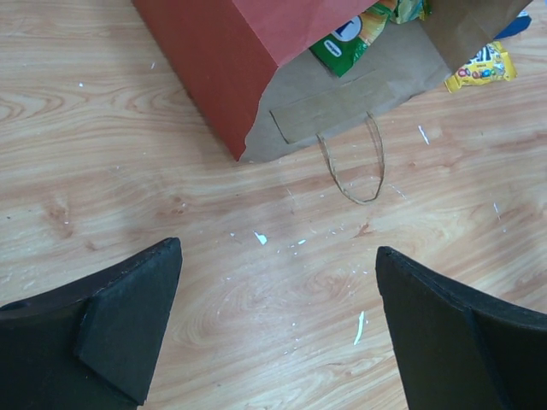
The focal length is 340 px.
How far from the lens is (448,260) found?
39.8 cm

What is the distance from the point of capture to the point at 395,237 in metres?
0.38

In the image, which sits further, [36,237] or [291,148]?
[291,148]

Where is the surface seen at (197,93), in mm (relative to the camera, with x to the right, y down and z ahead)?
(-69, -97, 281)

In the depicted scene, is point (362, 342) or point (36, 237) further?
point (362, 342)

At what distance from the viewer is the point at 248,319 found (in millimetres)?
301

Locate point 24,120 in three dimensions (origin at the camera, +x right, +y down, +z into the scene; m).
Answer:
(-0.205, -0.070, 0.265)

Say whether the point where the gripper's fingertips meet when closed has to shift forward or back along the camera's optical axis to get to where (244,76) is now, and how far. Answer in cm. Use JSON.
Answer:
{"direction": "forward", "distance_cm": 4.8}

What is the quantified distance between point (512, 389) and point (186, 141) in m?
0.29

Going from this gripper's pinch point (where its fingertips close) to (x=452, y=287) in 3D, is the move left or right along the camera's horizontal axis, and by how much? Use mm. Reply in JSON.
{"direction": "right", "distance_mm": 51}

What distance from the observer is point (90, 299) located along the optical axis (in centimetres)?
8.0

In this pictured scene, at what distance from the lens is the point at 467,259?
0.41 meters

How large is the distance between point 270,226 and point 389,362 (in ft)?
0.62

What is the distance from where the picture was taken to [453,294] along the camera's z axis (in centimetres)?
9.0

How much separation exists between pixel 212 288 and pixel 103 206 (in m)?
0.12

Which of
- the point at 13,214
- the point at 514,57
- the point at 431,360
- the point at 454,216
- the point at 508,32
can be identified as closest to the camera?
the point at 431,360

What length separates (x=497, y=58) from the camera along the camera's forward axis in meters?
0.47

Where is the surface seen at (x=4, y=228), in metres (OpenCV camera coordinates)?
(-0.207, 0.015, 0.249)

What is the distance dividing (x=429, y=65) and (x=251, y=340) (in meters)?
0.37

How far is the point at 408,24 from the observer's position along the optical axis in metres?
0.40

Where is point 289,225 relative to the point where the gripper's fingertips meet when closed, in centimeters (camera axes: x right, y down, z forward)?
(1.1, -0.1, 18.3)

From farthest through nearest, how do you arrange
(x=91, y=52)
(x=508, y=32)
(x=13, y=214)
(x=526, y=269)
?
(x=508, y=32), (x=526, y=269), (x=91, y=52), (x=13, y=214)

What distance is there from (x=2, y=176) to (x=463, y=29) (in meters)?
0.45

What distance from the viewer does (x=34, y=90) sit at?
0.892ft

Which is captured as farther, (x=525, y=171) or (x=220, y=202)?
(x=525, y=171)

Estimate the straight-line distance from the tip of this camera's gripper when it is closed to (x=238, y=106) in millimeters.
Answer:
117

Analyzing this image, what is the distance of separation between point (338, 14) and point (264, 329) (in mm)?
254
